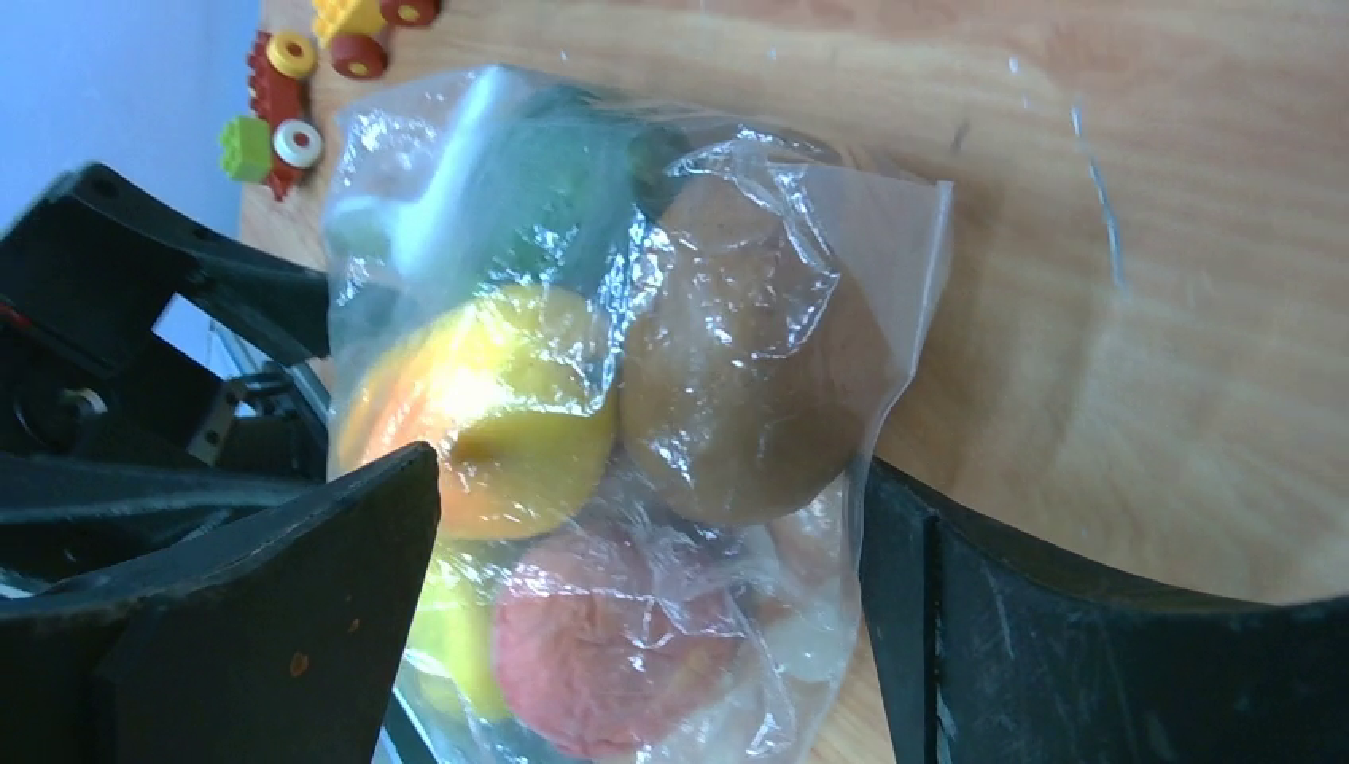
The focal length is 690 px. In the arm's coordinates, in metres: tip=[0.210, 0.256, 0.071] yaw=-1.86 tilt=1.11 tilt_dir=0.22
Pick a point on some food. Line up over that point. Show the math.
Food: at (489, 389)
Spot straight below the gripper: (640, 460)
Error right in the image ~ -0.019 m
Error up in the image ~ 0.015 m
Image right, in the arm's axes = (cos(yaw), sin(yaw)) = (cos(-1.86), sin(-1.86)) = (-0.285, -0.958)
Image up, in the arm's axes = (-sin(yaw), cos(yaw)) = (0.958, -0.285)
Move = error right * image right + error up * image up = -0.019 * (-0.285, -0.958) + 0.015 * (0.958, -0.285) = (0.020, 0.014) m
New position = tip + move = (0.210, 0.256) + (0.020, 0.014) = (0.230, 0.270) m
Length of the move = sqrt(0.020**2 + 0.014**2) = 0.024 m
Lined up before moving (within 0.02 m)? 0.024 >= 0.02, so no
